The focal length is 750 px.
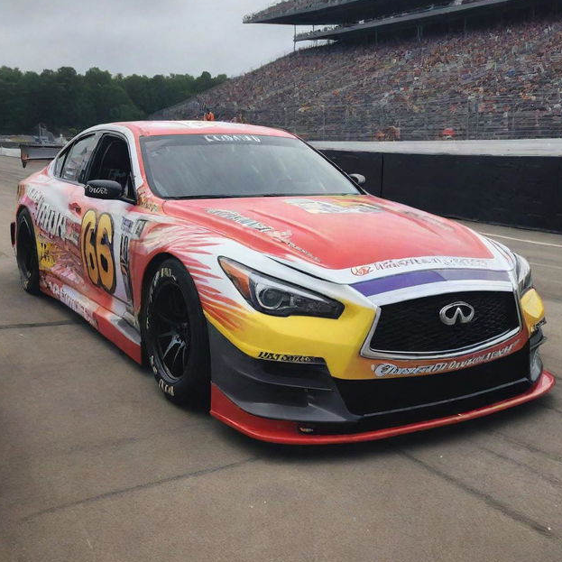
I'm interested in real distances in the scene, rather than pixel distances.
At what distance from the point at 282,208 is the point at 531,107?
1965cm

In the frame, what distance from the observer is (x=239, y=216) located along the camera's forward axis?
391cm

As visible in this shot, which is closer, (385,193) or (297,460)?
(297,460)

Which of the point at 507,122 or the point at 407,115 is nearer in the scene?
the point at 507,122

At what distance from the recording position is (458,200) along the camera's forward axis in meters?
13.6

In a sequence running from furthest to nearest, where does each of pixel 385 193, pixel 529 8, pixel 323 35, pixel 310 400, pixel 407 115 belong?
pixel 323 35 → pixel 529 8 → pixel 407 115 → pixel 385 193 → pixel 310 400

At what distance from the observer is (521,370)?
3.59 metres

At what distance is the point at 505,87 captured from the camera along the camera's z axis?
29417 mm

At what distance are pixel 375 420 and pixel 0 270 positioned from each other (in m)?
5.56

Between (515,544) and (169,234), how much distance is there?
229cm

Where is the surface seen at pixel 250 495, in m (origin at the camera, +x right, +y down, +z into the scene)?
(-0.12, 0.82, 2.84)

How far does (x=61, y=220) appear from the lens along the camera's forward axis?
5.50m

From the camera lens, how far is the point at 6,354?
15.6ft

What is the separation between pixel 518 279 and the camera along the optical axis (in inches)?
144

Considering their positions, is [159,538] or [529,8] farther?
[529,8]

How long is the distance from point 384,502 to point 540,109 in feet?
65.7

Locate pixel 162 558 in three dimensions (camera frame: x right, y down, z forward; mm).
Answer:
(-379, 892, 2402)

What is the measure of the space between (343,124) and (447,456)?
87.0ft

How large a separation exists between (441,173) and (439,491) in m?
11.6

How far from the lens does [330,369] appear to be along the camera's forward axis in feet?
10.2

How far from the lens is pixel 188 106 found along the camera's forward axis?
4879cm

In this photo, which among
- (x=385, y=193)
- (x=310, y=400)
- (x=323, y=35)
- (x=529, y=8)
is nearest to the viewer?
(x=310, y=400)

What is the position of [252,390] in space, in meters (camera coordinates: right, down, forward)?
(-0.12, 0.46, 3.18)
